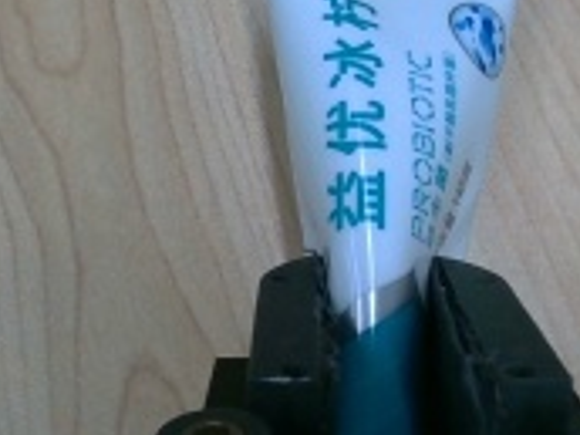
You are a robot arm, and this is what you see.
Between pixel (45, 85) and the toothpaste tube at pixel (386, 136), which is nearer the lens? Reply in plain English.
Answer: Should be the toothpaste tube at pixel (386, 136).
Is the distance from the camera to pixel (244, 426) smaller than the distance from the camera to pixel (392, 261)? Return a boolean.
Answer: True
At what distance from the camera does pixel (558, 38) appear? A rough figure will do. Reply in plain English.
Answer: It's about 13 cm away.
